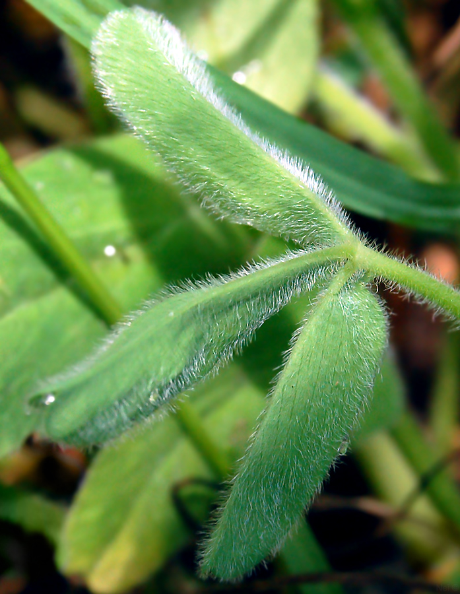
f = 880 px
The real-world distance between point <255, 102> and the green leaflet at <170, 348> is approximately 22 millimetres.
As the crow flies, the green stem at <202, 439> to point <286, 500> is 16 millimetres.
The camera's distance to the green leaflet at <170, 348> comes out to 42 millimetres.
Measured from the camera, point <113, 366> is 41 millimetres away.
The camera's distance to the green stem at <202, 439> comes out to 60 millimetres.
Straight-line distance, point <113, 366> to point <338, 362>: 12 millimetres.
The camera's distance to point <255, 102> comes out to 57 millimetres.
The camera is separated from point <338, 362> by 45 millimetres.
